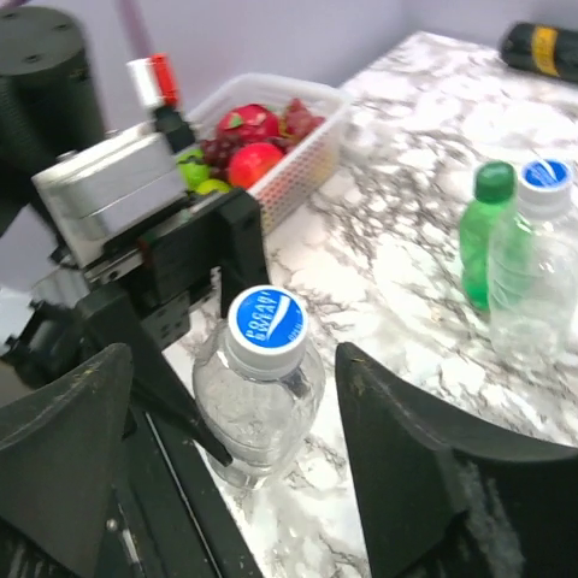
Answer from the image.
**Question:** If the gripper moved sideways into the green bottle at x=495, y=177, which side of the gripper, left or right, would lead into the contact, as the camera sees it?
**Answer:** right

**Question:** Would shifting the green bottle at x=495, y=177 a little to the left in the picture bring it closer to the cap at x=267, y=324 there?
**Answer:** yes

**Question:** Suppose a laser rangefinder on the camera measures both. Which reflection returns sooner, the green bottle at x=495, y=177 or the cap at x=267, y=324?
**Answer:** the cap

